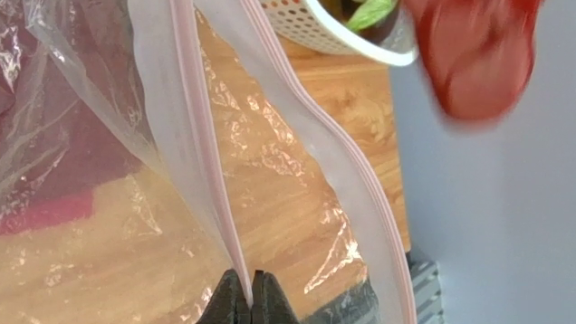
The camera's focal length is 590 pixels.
Depth comparison between the surface at (447, 260) and the surface at (373, 163): which is farther?
a) the surface at (373, 163) b) the surface at (447, 260)
b
how far is it the surface at (447, 260) to the surface at (373, 163)
a) 21.0 cm b) 35.2 cm c) 12.6 cm
a
How far is the surface at (532, 252) to the surface at (384, 87)?
a) 10.5 cm b) 27.8 cm c) 6.4 cm d) 17.1 cm
b
How far off is the surface at (532, 252) from whoever took this picture?
a) 39.0 cm b) 74.4 cm
b
The surface at (524, 125) — depth?
a) 121.2 cm b) 71.0 cm
b
Tell me the distance from the camera to the surface at (505, 158).
a) 73.2 cm b) 35.4 cm
a
